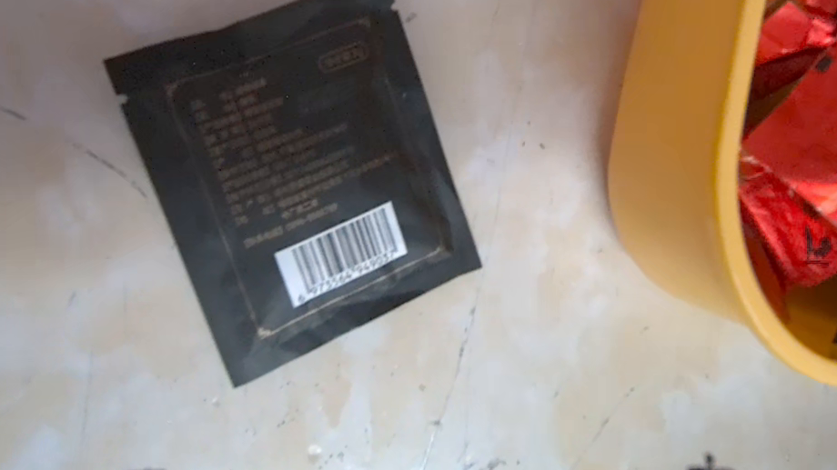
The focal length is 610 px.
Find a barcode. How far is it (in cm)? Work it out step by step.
Pixel: (350, 249)
Endpoints: (284, 280), (398, 229)
Apparent size = √((398 - 284)² + (280 - 229)²) = 125 px
Real size ≈ 3.5 cm
Distance from the camera = focal length · real size / apparent size = 610 · 3.5 / 125 = 17.1 cm
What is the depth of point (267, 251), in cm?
16.8
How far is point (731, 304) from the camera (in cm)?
16.0
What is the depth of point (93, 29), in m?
0.16
